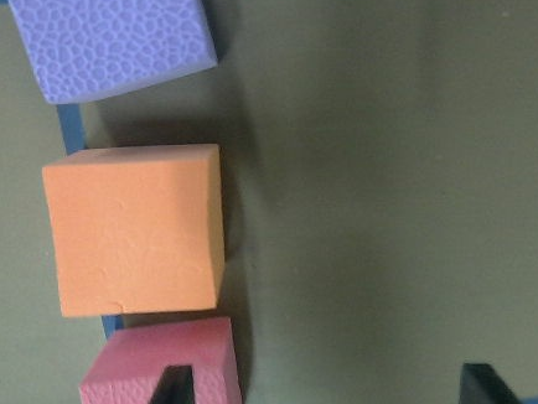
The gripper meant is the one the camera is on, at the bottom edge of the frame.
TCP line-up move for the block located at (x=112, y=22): left: 7 centimetres; up: 10 centimetres
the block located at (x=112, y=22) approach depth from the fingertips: 5 centimetres
